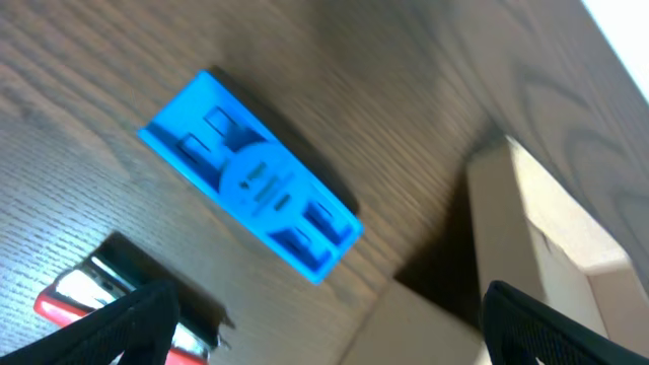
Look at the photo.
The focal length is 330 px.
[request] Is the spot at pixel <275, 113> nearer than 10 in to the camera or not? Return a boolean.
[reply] True
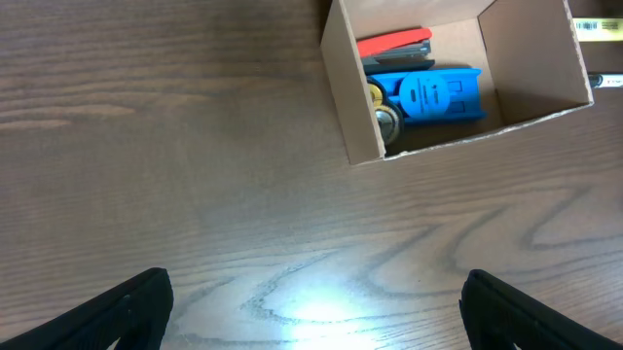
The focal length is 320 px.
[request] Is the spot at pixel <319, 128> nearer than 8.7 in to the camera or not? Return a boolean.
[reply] False
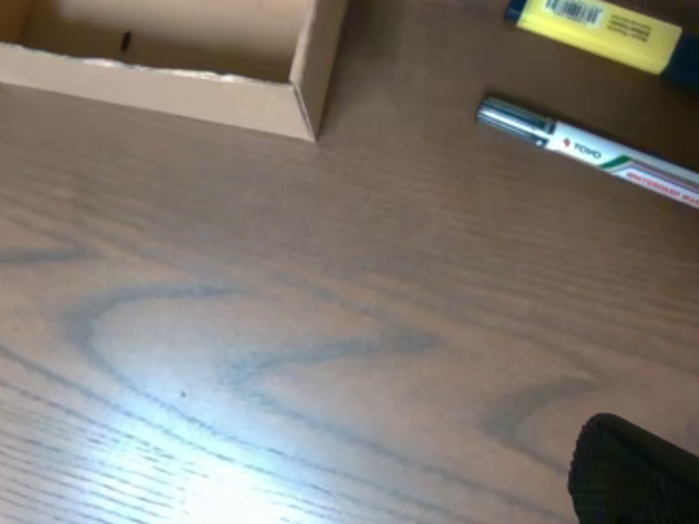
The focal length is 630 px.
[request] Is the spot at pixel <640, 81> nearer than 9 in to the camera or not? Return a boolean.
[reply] False
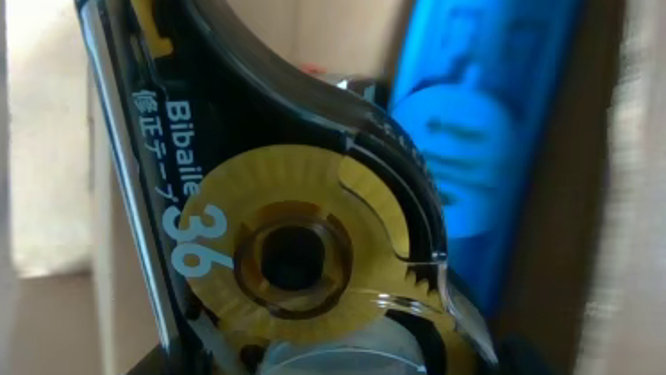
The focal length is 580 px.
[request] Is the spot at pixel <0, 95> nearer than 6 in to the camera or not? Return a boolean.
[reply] False
